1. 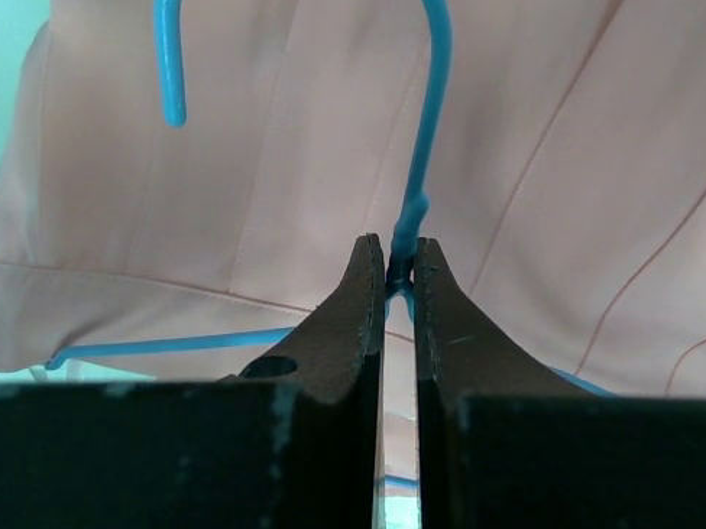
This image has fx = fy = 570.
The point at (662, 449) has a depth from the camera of 3.6 centimeters.
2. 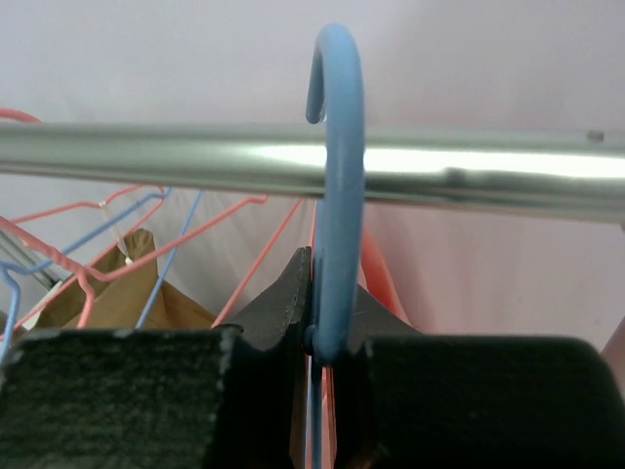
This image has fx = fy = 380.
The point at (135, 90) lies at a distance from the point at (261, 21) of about 15.2 centimeters.
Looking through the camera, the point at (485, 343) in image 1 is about 8.8 centimeters away.
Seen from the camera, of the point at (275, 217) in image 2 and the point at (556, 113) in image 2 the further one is the point at (275, 217) in image 2.
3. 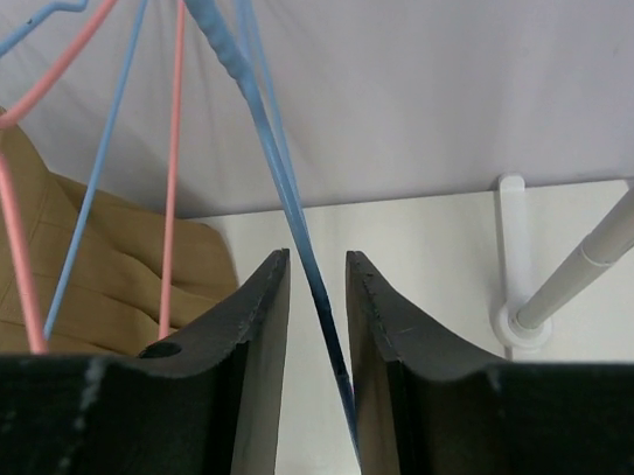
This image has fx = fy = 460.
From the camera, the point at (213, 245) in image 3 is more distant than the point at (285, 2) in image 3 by 28.1 centimeters.
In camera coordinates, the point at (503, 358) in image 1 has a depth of 8.1 centimeters.
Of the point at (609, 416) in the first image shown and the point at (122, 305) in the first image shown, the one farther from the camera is the point at (122, 305) in the first image shown.
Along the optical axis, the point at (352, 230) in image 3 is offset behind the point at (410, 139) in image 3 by 14.9 centimeters.
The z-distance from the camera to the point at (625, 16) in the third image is 34.6 centimeters.
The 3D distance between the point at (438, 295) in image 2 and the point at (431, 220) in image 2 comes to 9.5 centimeters.
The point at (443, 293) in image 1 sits 11.4 centimeters from the camera.
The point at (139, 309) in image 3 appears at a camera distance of 47.8 centimeters.
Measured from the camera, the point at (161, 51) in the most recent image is 37.7 centimeters away.
